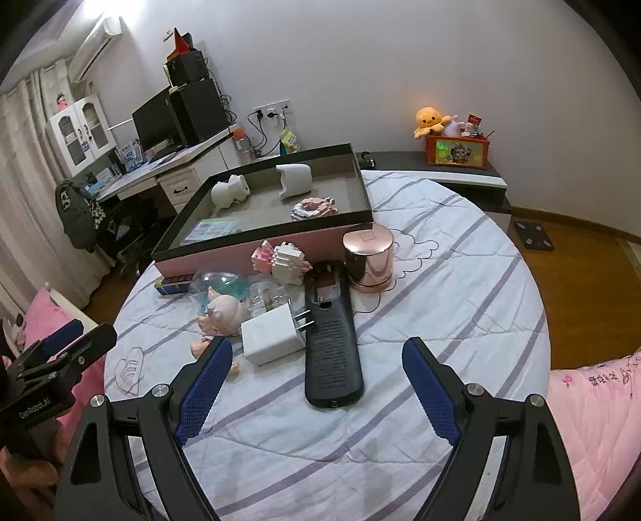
Which object has the greater depth, the brick model seen at (283, 261) or the black remote seen at (333, 341)?
Answer: the brick model
Which object has the greater depth, the rose-gold cylinder seen at (371, 259) or the spot at (382, 124)?
Answer: the spot at (382, 124)
Which object has the greater depth, the spot at (125, 182) or the white charger seen at (273, 335)?
Answer: the spot at (125, 182)
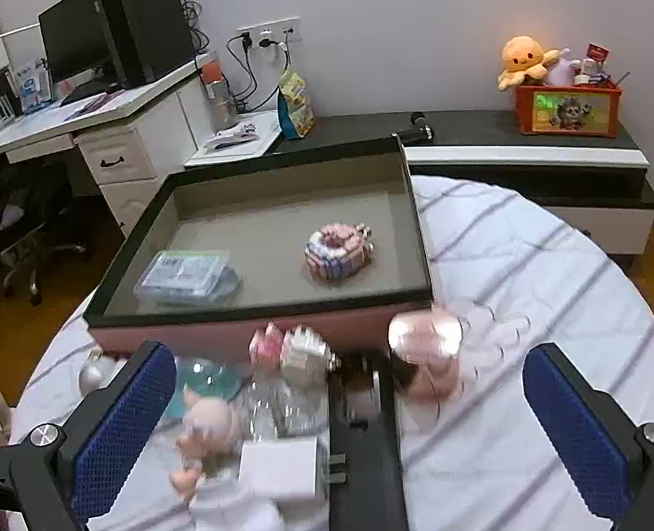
Which object has the greater depth, the small doll seen at (206, 431) or the shallow dark-rimmed box seen at (132, 238)?
Answer: the shallow dark-rimmed box
Which object has the greater depth, the pink brick-built donut seen at (338, 252) or the spot at (51, 268)?
Answer: the spot at (51, 268)
Which object has the greater depth, the orange toy box seen at (567, 107) or the white block seen at (280, 468)?
Answer: the orange toy box
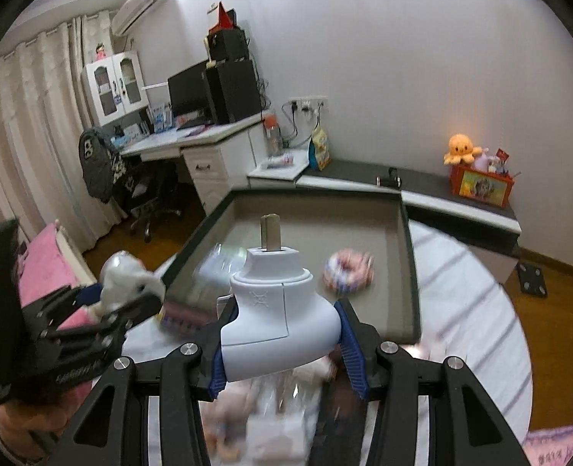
Which object has the greater depth, the white plug adapter seen at (276, 320) or the spot at (245, 63)?
Answer: the spot at (245, 63)
Which object has the greater depth, the spot at (460, 189) or the spot at (435, 153)?
Answer: the spot at (435, 153)
Which object has the greater depth, the spot at (445, 221) or the spot at (300, 317)?
Answer: the spot at (445, 221)
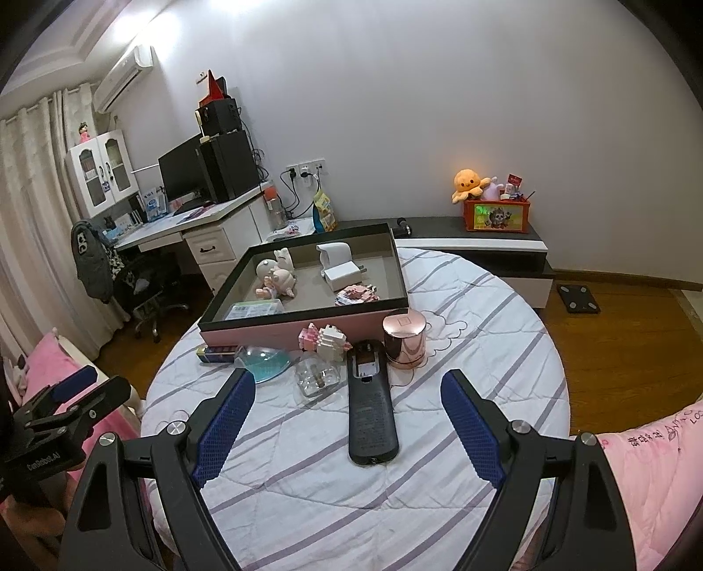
Which object has the greater depth, the rose-gold cup seen at (404, 341) or the spot at (284, 232)?
Answer: the spot at (284, 232)
Which object has the greater depth, the blue heart dish seen at (264, 359) or the spot at (515, 192)?
Answer: the spot at (515, 192)
Which object has the greater depth, the black remote seen at (371, 409) or the orange plush seen at (470, 185)?
Answer: the orange plush
